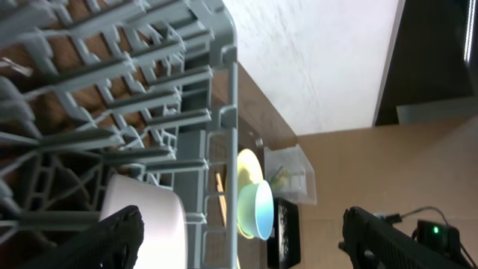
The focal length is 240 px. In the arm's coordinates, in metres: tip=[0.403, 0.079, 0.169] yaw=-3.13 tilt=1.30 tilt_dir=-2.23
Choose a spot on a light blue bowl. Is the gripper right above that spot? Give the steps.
Light blue bowl: at (255, 199)
Where the gripper would land: (7, 224)
Error right in the image ≈ 0.356 m
Error up in the image ≈ 0.063 m
Image right, in the arm's axes = (cos(yaw), sin(yaw)) = (cos(-3.13), sin(-3.13)) = (-1.000, -0.012)
Image up, in the arm's axes = (-sin(yaw), cos(yaw)) = (0.012, -1.000)
Move = error right × image right + error up × image up = 0.356 × (-1.000, -0.012) + 0.063 × (0.012, -1.000) = (-0.355, -0.067) m
New position = tip + move = (0.403, 0.079) + (-0.355, -0.067) = (0.048, 0.012) m
Distance to move = √((-0.355)² + (-0.067)²) = 0.361 m
Lined up (within 0.02 m)? 0.361 ≥ 0.02, so no
